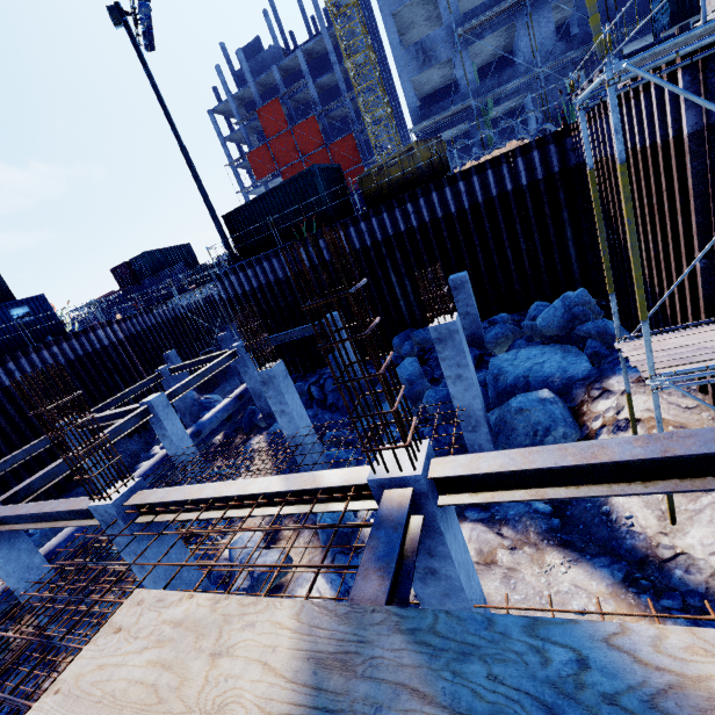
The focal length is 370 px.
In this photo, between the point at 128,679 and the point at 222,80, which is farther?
the point at 222,80

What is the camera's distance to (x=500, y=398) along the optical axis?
10218 mm

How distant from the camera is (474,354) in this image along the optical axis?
13.0m

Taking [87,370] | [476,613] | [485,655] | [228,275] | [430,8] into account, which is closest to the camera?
[485,655]

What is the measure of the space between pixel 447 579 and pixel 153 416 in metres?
11.3

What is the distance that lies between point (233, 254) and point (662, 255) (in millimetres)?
16668

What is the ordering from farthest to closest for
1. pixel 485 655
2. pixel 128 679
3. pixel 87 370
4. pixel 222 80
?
pixel 222 80
pixel 87 370
pixel 128 679
pixel 485 655

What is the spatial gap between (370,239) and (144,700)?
14.8m

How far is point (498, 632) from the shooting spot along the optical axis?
7.37ft

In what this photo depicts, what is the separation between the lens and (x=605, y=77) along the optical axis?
4.23 metres

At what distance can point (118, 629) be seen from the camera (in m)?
3.36

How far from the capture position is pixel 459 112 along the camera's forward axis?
82.5 feet

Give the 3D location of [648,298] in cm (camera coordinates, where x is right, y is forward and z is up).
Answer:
(712, 916, 143)

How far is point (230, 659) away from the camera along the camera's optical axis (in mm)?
2698

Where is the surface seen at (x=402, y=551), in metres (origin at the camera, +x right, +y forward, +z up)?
(0.42, 3.54, -1.85)

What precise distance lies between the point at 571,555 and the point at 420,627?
18.5 feet

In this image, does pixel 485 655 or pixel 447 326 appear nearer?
pixel 485 655

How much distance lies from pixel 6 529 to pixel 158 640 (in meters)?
7.28

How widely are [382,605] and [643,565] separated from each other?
5558 mm

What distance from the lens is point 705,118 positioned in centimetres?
539

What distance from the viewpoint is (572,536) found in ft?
22.7

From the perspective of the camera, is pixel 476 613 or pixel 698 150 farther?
pixel 698 150

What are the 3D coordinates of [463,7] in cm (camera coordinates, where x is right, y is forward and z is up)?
(822, 2886, 2712)
